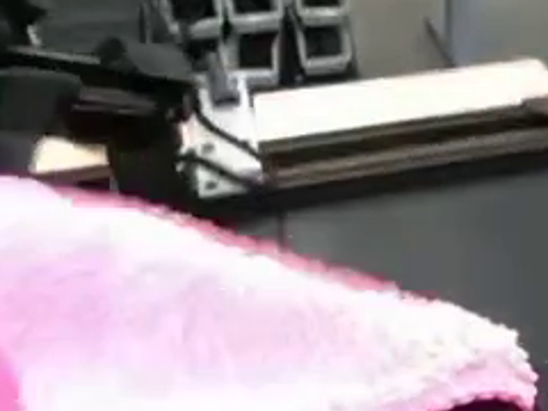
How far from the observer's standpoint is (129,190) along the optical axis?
1.913ft

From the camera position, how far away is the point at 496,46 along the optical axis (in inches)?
102.47

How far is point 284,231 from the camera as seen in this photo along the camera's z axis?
0.570m

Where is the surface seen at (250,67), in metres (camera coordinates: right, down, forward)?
(-0.055, -0.395, 2.247)

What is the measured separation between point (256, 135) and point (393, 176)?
128mm

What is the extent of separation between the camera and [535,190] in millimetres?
575

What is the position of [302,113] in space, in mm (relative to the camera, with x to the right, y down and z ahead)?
(29, -82, 686)

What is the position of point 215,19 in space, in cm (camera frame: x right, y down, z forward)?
(-14.3, -50.2, 214.4)

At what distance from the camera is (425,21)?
2757mm

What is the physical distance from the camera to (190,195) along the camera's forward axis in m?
0.584

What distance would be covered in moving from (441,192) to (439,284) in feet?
0.355

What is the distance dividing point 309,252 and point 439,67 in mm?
2054

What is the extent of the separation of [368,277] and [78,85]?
0.889 feet

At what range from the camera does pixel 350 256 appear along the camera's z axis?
53.9 centimetres

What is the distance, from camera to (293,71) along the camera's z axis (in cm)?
227.2

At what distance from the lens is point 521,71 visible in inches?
27.96
